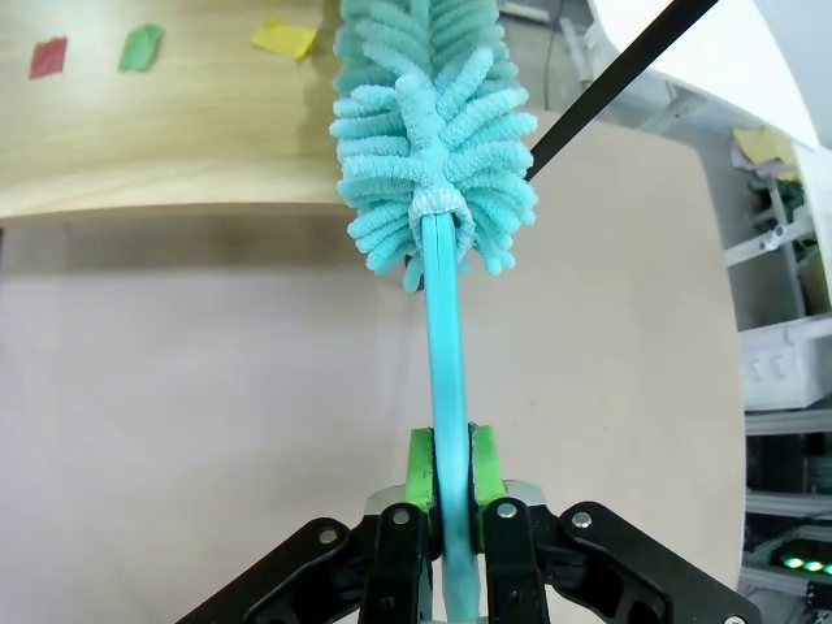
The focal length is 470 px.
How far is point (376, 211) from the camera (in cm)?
13.7
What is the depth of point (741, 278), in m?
1.719
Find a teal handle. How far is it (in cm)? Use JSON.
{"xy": [460, 572], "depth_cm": 11.4}
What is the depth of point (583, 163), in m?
0.470
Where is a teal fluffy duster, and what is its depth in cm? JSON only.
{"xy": [429, 129], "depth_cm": 12.5}
